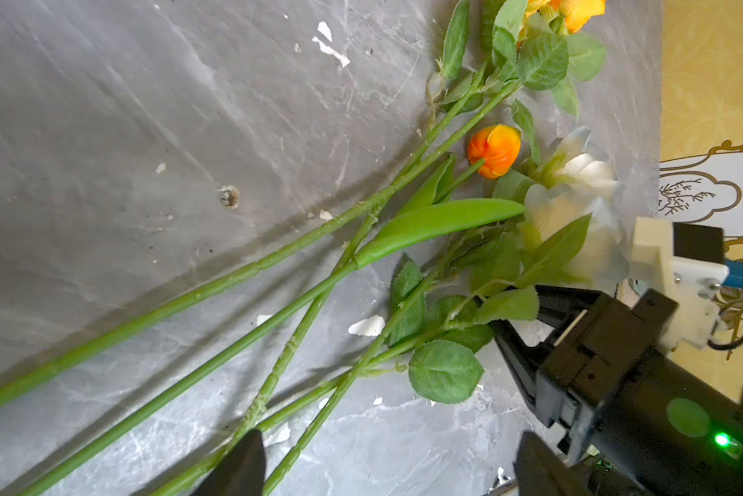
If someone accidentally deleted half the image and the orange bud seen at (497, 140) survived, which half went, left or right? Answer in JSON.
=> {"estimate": "left"}
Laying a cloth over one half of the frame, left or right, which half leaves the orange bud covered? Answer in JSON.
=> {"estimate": "right"}
